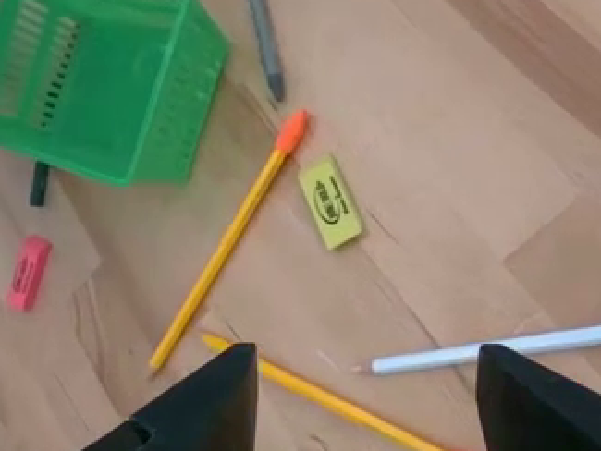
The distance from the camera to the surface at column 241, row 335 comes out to 13 in.
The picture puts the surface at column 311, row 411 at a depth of 12 in.
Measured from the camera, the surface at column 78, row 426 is 15 in away.
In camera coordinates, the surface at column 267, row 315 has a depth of 13 in.
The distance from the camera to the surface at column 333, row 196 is 12 in.
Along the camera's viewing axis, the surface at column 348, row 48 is 13 in out.
